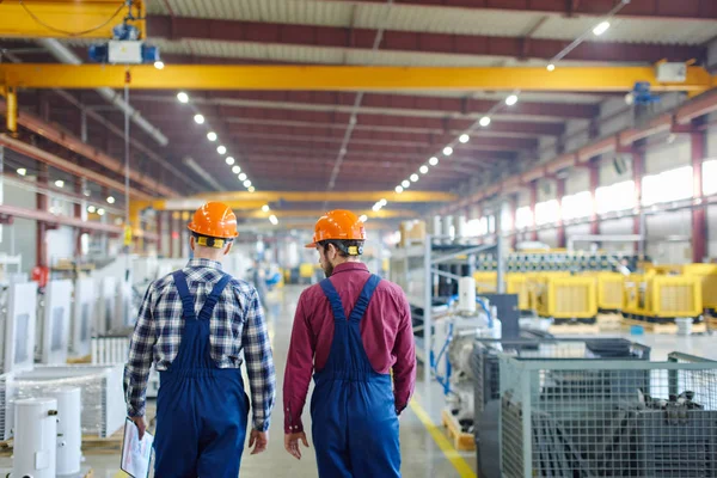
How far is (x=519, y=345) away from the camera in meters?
5.25

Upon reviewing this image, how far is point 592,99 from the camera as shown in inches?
748

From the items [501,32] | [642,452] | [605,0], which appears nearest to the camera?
[642,452]

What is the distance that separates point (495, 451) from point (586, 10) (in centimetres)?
950

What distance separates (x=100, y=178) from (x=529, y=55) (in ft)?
45.1

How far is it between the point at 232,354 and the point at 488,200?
27532 millimetres

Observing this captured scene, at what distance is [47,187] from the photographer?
1614 centimetres

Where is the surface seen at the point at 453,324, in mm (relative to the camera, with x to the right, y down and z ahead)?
(979, 881, 6320)

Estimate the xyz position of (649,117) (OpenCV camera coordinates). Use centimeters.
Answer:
(806, -336, 1698)

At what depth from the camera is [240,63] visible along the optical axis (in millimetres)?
15625

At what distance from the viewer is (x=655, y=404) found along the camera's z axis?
3.38m

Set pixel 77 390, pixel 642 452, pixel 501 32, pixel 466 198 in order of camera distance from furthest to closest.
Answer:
1. pixel 466 198
2. pixel 501 32
3. pixel 77 390
4. pixel 642 452

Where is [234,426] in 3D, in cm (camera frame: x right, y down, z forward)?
(-54, 81, 266)

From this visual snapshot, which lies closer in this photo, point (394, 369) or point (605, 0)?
point (394, 369)

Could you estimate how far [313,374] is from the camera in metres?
2.86

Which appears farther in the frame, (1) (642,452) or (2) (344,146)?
(2) (344,146)

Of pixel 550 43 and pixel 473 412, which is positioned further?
pixel 550 43

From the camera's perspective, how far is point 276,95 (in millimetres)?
17188

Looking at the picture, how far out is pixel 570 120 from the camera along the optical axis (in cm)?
2084

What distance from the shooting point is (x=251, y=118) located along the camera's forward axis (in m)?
19.4

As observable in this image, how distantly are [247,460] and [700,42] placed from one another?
14.5 m

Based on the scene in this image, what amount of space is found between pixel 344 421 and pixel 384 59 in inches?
540

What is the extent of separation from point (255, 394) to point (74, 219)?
17.3 meters
